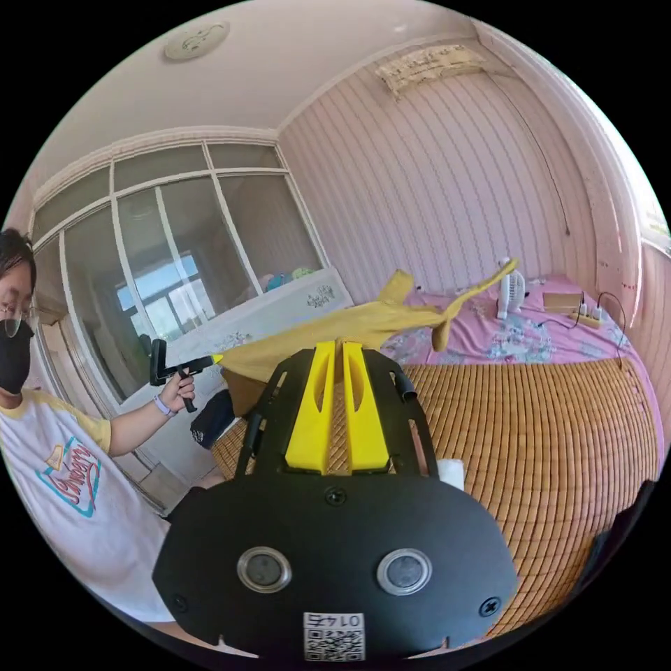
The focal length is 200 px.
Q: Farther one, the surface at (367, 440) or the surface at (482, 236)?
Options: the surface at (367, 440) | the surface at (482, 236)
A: the surface at (482, 236)
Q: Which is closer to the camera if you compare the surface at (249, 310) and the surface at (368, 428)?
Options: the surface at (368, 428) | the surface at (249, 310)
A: the surface at (368, 428)
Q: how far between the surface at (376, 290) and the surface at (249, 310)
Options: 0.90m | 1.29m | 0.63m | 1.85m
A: 1.29m
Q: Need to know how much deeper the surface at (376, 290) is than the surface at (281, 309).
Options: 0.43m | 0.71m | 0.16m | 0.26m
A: 0.43m
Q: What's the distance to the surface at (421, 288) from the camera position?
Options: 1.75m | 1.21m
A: 1.75m
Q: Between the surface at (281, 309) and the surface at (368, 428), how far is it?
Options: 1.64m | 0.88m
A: 1.64m
